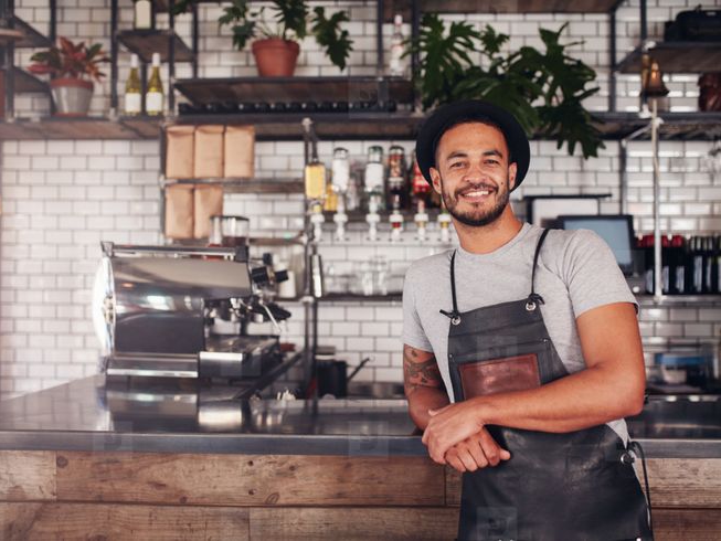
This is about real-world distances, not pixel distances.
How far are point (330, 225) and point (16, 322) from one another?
7.29ft

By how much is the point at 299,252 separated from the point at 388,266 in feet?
1.92

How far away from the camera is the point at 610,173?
4516 millimetres

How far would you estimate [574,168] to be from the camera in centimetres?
452

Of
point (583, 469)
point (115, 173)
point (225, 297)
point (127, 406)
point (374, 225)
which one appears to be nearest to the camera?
point (583, 469)

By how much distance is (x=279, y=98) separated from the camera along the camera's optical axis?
14.8 feet

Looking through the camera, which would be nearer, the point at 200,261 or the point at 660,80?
the point at 200,261

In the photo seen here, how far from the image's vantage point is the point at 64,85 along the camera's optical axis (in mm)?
4252

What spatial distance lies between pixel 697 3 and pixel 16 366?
510cm

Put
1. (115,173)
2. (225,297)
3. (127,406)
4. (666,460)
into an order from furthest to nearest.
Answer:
1. (115,173)
2. (225,297)
3. (127,406)
4. (666,460)

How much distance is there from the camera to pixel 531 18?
15.0 ft

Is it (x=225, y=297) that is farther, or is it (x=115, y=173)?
(x=115, y=173)

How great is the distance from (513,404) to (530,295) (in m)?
0.25

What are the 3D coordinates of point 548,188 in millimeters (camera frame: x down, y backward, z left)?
(-532, -4521, -1214)

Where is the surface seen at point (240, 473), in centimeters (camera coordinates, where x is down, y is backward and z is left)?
(57, -196, 34)

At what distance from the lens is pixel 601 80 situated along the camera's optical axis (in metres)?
4.55

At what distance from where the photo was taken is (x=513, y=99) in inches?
148

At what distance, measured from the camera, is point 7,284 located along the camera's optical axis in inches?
186

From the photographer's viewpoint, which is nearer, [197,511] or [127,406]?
[197,511]

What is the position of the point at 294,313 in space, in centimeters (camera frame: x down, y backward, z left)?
(27, -454, 43)

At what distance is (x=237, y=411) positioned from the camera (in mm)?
2239

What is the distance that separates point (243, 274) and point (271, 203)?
5.82 feet

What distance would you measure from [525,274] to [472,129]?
37 centimetres
